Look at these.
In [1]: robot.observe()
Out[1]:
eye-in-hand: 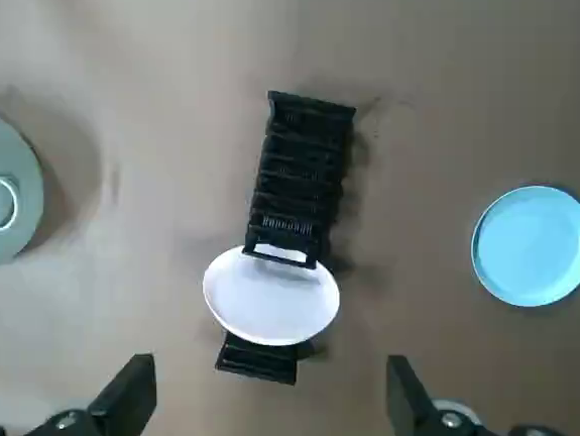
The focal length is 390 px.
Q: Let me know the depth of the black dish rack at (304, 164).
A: ~57 cm
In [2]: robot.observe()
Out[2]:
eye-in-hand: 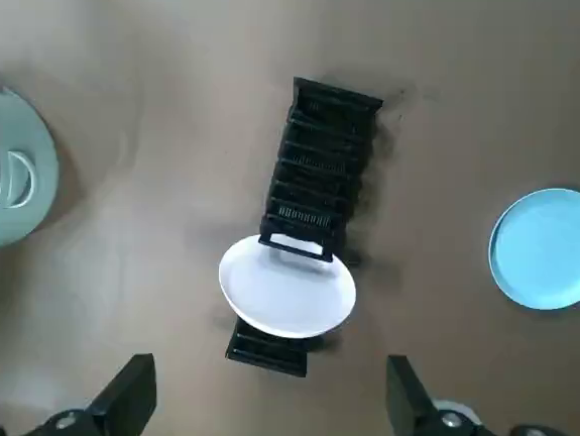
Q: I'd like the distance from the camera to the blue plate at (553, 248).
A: ~58 cm
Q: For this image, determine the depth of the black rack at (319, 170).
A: ~55 cm
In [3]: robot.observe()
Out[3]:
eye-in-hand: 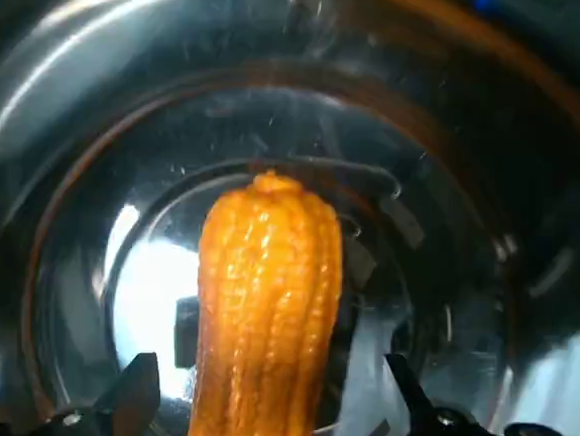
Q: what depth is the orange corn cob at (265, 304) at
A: ~13 cm
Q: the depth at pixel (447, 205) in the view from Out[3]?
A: ~16 cm
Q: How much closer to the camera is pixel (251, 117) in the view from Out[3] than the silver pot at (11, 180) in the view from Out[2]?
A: 32 cm
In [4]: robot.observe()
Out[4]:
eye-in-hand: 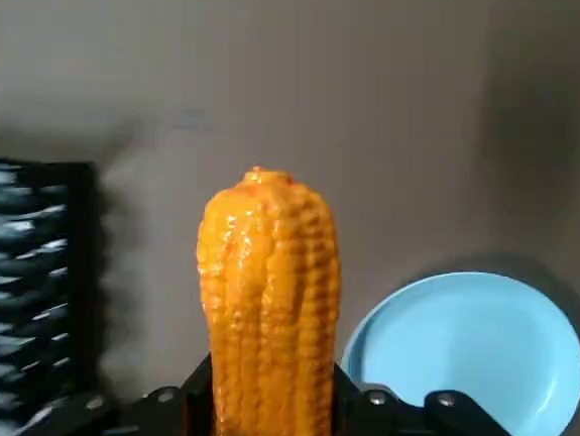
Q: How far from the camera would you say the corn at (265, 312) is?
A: ~10 cm
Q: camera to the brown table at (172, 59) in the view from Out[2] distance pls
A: ~58 cm
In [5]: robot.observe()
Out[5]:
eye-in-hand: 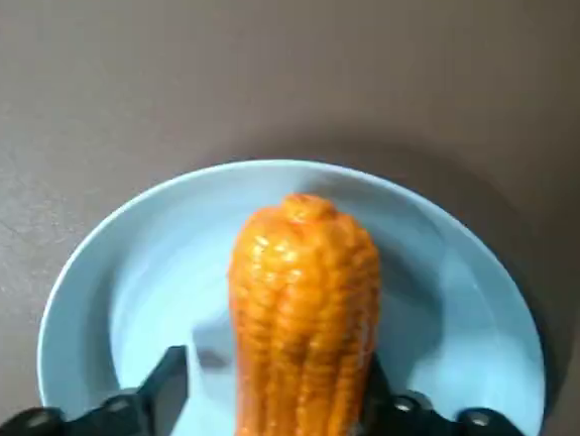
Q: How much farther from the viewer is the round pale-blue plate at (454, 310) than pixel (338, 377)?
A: ~3 cm
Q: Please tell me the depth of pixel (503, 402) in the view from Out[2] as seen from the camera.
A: ~62 cm
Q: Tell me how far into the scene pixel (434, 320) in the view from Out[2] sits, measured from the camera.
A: ~61 cm
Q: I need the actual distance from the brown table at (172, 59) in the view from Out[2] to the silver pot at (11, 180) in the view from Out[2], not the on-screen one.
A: ~27 cm
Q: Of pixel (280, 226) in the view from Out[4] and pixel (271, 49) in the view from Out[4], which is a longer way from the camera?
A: pixel (271, 49) in the view from Out[4]
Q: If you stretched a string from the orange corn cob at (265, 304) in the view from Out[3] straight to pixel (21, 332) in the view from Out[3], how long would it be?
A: ~10 cm
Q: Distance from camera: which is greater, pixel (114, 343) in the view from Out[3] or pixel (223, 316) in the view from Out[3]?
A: pixel (114, 343) in the view from Out[3]
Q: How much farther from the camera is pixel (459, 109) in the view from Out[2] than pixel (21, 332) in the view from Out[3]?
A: 42 cm
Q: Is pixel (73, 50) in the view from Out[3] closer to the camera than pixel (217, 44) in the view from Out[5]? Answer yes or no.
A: no
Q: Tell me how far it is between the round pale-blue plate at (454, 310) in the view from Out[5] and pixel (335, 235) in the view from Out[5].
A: ~7 cm
